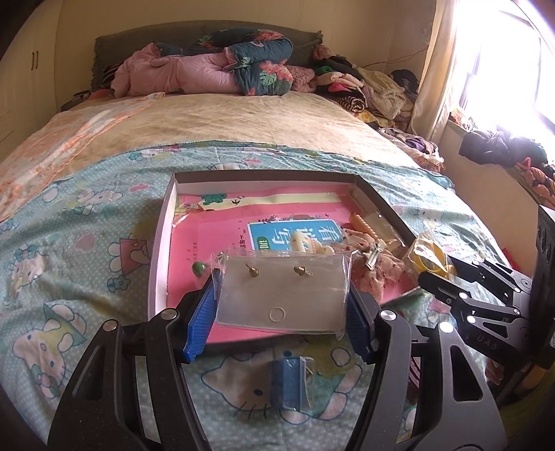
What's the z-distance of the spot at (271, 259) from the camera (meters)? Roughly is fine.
approx. 0.11 m
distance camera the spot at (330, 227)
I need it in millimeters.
approx. 284 mm
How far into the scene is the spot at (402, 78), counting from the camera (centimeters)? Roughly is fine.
approx. 148 cm
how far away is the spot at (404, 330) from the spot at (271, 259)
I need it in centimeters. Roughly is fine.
approx. 7 cm
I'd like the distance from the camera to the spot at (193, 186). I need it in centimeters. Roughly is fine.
approx. 28 cm
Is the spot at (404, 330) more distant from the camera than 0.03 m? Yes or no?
yes
